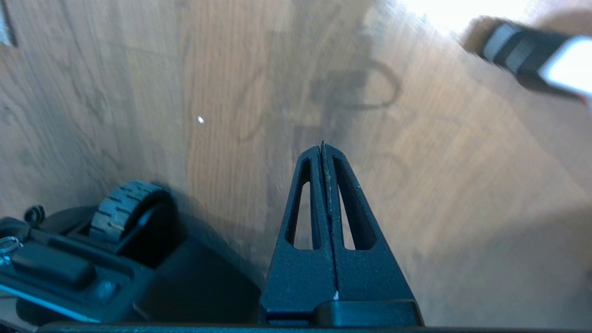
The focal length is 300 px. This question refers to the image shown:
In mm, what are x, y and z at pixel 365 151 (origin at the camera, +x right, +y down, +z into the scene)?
(98, -19, 396)

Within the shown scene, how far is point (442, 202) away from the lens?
0.41 metres

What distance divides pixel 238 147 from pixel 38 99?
36.8 cm

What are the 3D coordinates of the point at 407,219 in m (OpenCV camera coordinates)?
(0.170, 0.080, 0.433)

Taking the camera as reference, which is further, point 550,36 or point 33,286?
point 33,286

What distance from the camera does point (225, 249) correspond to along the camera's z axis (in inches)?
22.43

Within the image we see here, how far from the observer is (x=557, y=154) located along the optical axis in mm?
339

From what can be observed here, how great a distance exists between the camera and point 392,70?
339 mm

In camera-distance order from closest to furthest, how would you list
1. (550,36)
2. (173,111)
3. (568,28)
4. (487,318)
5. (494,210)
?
(550,36), (568,28), (494,210), (173,111), (487,318)

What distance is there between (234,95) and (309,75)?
0.11 m

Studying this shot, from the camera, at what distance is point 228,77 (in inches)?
15.52

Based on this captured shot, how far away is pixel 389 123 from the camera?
36.9 cm

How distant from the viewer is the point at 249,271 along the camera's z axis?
1.916 ft

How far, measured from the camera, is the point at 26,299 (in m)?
0.33

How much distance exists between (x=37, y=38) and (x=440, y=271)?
2.352 ft

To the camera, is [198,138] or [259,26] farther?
[198,138]

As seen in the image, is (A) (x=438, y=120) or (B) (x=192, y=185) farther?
(B) (x=192, y=185)

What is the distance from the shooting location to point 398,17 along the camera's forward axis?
0.31m

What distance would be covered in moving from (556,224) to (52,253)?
641 millimetres

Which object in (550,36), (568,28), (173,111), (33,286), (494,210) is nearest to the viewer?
(550,36)

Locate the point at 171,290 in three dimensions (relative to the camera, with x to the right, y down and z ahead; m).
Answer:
(-0.152, 0.158, 0.370)

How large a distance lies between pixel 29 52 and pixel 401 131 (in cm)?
56.9

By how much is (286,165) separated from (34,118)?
0.47 meters
